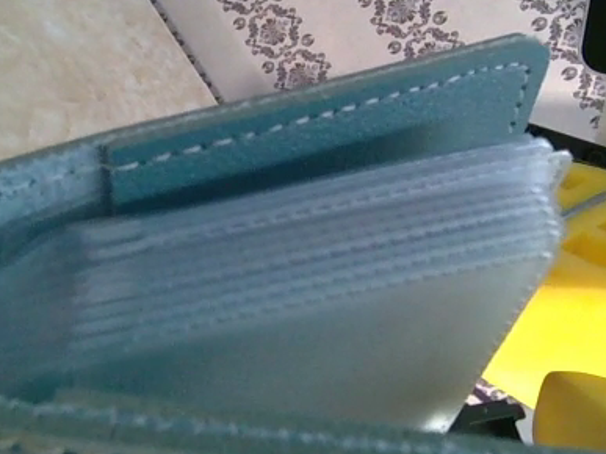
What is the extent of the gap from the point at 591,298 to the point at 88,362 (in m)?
0.085

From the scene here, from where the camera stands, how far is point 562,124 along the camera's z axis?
0.641m

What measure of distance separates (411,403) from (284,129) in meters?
0.038

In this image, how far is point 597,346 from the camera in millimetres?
109

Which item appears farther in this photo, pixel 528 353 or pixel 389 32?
pixel 389 32

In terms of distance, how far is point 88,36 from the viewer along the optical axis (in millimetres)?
496

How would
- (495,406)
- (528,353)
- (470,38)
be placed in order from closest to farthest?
(528,353) < (495,406) < (470,38)

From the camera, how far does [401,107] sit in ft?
0.211

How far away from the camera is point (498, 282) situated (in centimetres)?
6.7

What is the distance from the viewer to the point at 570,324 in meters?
0.108

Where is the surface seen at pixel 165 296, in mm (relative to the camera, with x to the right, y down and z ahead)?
(-12, 6, 54)

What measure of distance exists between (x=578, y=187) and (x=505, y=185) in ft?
0.284

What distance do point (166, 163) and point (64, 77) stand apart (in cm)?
43.7

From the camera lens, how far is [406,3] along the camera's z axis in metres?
0.635

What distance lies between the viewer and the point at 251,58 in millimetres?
697

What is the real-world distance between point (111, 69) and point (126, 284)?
0.491 metres

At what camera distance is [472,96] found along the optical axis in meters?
0.069

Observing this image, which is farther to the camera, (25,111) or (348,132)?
(25,111)

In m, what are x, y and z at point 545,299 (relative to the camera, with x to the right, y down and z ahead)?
(0.040, 0.012, 0.106)

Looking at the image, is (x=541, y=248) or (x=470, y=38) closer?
(x=541, y=248)

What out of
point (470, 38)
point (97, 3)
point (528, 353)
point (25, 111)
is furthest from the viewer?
point (470, 38)

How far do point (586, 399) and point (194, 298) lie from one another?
0.058 meters

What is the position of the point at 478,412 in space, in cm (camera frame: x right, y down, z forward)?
(11.6, 12.3, 42.8)
